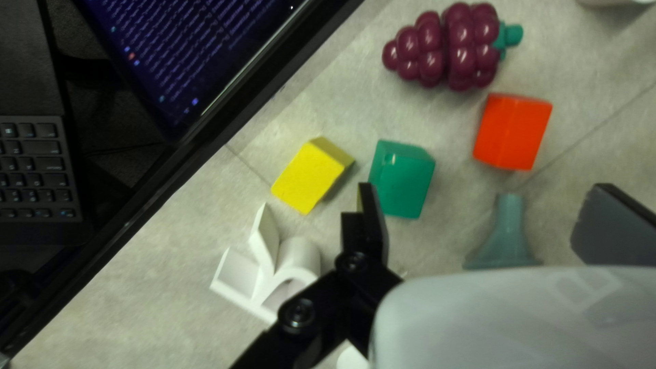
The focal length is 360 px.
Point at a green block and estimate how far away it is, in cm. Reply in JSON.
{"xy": [404, 164], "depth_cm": 22.4}
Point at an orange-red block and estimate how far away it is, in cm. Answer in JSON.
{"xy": [516, 115], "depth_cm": 21.3}
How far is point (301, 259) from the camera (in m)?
0.251
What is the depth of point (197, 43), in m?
0.221
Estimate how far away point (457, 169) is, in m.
0.262
